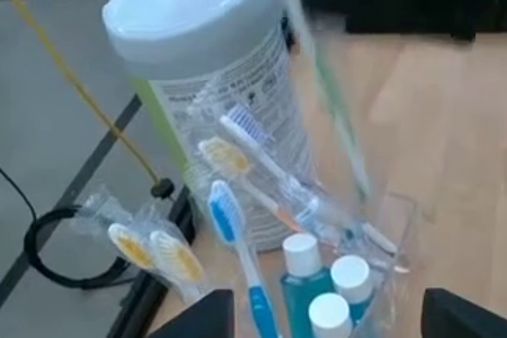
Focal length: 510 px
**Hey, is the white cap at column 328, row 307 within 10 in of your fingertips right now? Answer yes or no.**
yes

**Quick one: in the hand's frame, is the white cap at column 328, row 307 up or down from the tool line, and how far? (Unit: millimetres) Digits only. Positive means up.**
-87

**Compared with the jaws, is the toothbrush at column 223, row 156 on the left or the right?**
left

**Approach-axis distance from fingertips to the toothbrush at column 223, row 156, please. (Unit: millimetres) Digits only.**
187

